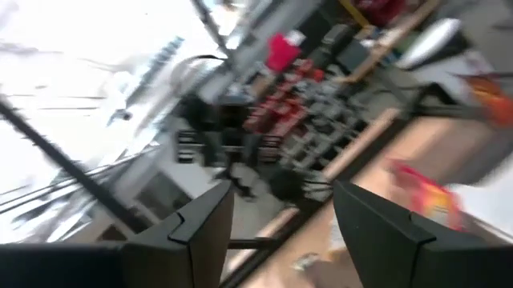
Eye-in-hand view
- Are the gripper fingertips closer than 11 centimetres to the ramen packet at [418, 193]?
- No
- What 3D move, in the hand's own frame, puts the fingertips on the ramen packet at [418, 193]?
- 17.2 centimetres to the right / 9.8 centimetres down / 16.1 centimetres forward
